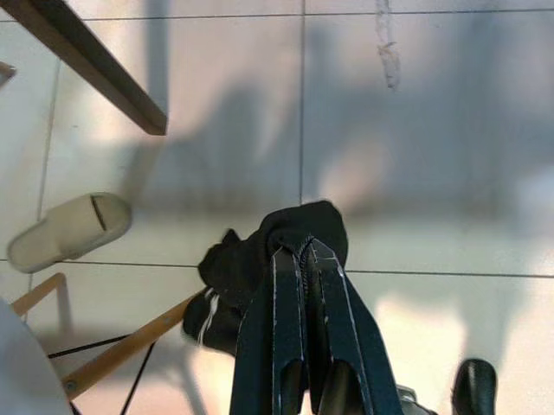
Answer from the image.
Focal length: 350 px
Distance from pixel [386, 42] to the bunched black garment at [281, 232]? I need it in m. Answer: ~0.793 m.
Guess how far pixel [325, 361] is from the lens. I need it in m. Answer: ~0.068 m.
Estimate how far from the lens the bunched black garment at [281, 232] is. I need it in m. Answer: ~0.113 m.
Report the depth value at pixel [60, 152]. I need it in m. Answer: ~0.745 m.
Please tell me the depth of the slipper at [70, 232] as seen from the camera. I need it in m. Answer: ~0.657 m.
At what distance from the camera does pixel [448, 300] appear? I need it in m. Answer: ~0.673 m.
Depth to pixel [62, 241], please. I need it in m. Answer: ~0.656 m.
